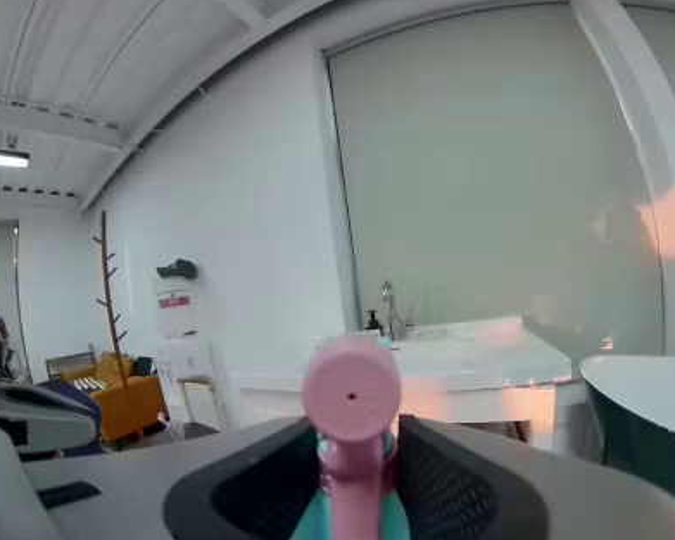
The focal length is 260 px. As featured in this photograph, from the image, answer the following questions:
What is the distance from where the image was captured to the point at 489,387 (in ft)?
1.695

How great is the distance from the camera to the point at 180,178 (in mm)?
1918

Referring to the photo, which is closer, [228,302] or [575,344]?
[575,344]

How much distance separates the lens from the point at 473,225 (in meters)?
1.097

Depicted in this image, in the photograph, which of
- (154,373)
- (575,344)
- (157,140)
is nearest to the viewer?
(575,344)

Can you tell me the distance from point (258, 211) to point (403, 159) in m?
0.847

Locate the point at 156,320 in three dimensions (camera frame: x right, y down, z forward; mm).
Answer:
(-1234, 319, 1587)

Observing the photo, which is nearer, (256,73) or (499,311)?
(499,311)

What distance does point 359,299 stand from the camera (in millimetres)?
1344

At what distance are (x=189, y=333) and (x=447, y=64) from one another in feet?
7.489

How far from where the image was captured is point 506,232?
1.026 metres

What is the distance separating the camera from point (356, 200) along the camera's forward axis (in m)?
1.376

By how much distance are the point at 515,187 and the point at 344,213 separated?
33.91 inches

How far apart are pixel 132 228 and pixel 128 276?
1.616 feet

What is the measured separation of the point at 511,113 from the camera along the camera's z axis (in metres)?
1.015

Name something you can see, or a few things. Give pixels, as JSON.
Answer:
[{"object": "spray bottle", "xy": [351, 404]}]

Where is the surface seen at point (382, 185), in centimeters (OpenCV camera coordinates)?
(22.7, -44.1, 131.2)

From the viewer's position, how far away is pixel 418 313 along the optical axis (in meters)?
1.199
